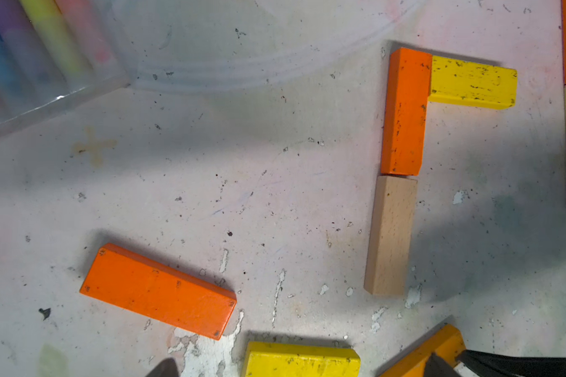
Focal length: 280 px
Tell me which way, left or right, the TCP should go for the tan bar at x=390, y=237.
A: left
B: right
B
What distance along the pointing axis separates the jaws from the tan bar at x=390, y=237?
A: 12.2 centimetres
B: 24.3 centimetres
A
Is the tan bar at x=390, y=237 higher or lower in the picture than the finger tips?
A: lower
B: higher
B
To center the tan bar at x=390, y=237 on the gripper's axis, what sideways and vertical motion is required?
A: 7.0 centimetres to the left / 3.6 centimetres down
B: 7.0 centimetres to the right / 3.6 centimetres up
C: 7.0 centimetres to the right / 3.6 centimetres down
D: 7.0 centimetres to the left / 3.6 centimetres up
C
